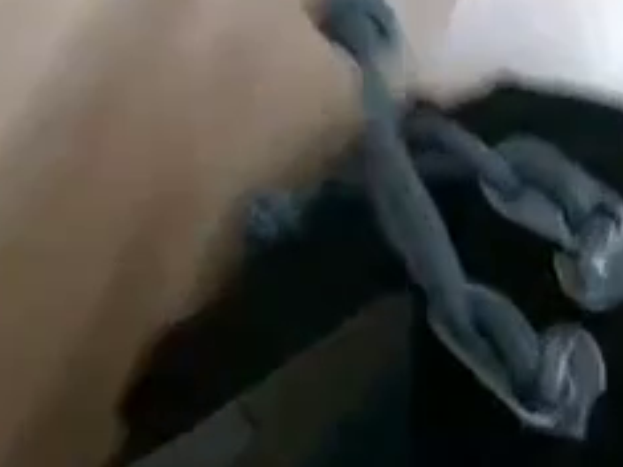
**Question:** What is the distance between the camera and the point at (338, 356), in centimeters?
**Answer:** 8.7 centimeters

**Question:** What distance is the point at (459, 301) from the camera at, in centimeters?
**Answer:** 10.7 centimeters

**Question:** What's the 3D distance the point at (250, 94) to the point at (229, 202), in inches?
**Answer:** 0.8 inches

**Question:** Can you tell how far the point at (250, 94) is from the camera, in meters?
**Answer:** 0.169 meters

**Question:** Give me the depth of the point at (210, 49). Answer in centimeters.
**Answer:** 16.0 centimeters

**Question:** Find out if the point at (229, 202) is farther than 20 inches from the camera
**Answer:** no

